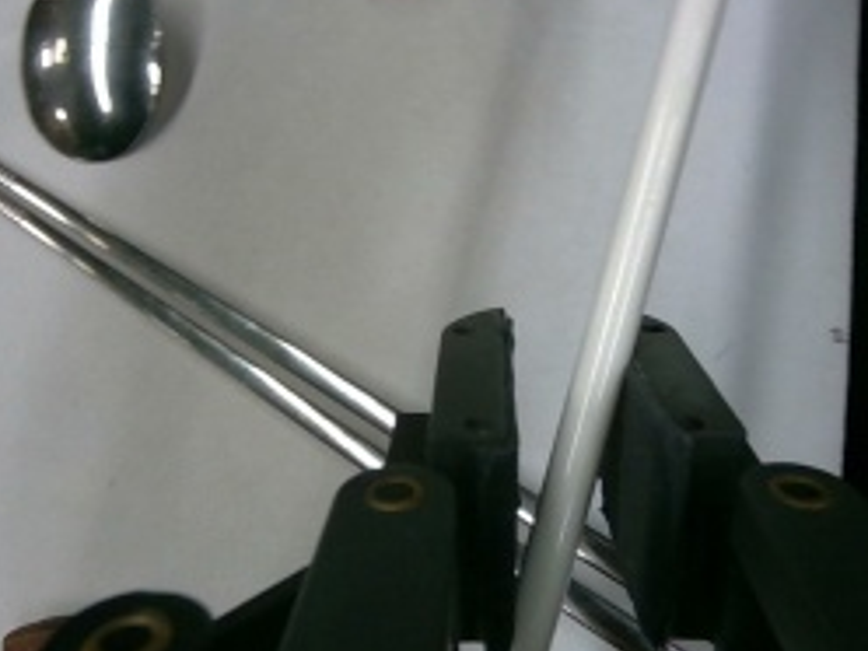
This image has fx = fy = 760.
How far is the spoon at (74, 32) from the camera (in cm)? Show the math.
Physical span ~ 3.1 cm
Edge pixels: (26, 37), (158, 25)
Span in the image = sqrt((158 - 26)**2 + (37 - 25)**2) = 133 px
Distance from the camera = focal length * physical span / span in the image = 760 * 3.1 / 133 = 17.7 cm
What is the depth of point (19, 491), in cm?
16.0
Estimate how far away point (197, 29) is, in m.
0.19
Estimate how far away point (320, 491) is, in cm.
15.2
